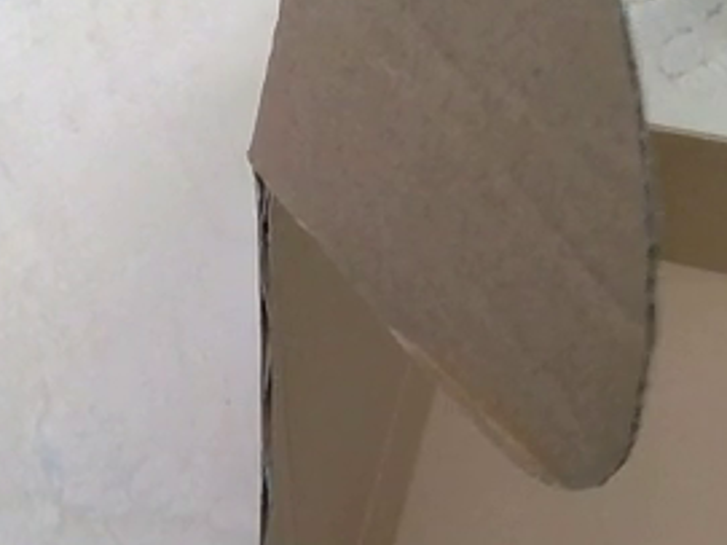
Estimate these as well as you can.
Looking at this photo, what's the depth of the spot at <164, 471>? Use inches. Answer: 15.6 in
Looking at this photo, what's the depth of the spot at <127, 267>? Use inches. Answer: 17.7 in
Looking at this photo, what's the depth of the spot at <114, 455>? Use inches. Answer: 15.7 in
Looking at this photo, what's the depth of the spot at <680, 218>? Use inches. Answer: 16.4 in
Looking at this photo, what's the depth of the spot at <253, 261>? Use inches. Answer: 17.8 in
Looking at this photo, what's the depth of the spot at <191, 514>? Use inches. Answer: 15.2 in
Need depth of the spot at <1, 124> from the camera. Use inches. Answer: 19.6 in
